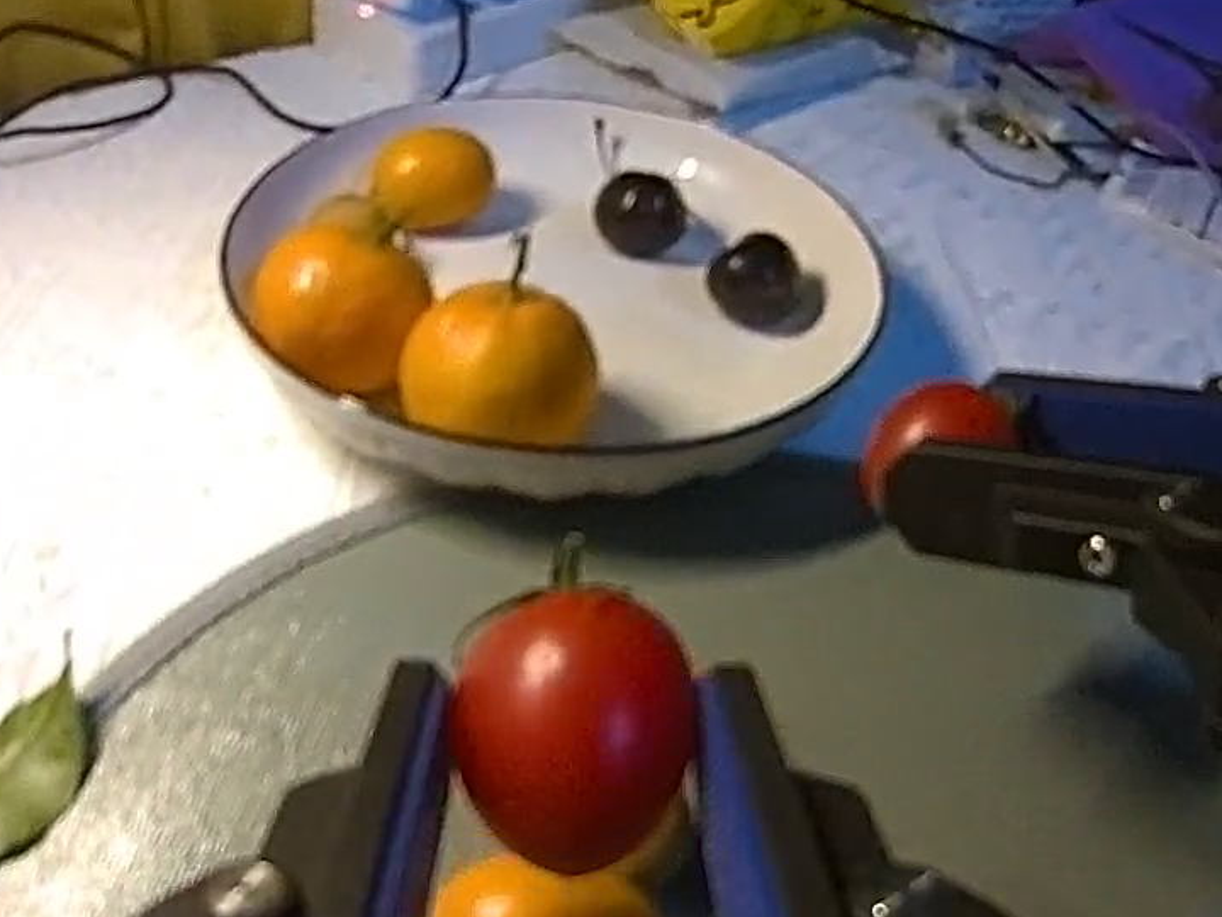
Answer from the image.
Operator: What's the distance between the red tomato located at column 576, row 695 and the orange fruit located at column 340, row 304, in centimetres? Answer in a sentence.
Robot: The distance is about 14.2 cm.
Operator: Between the red tomato located at column 576, row 695 and the orange fruit located at column 340, row 304, which is at greater depth? Answer in a sentence.
Robot: It would be the orange fruit.
Operator: Let's figure out how wide the red tomato located at column 576, row 695 is. In centimetres, please. Tell me briefly.
Robot: 2.9 cm, roughly.
Operator: what is distance between the white bowl located at column 700, row 396 and the green leaf located at column 0, row 787
In centimetres, please. Answer in a sentence.
Robot: It comes to 18.8 cm.
